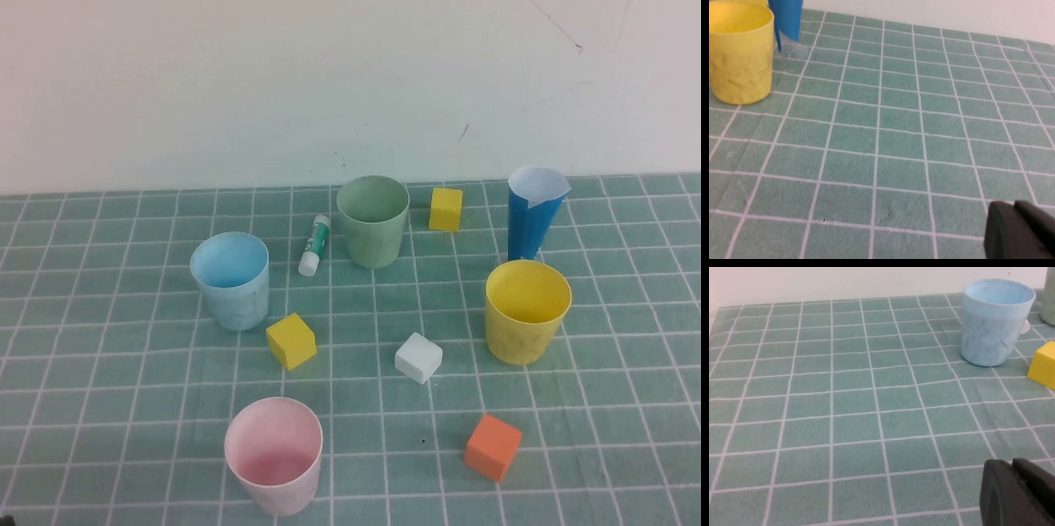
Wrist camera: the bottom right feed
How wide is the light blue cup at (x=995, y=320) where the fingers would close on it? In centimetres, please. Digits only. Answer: 7
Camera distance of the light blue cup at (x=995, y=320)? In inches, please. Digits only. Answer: 14
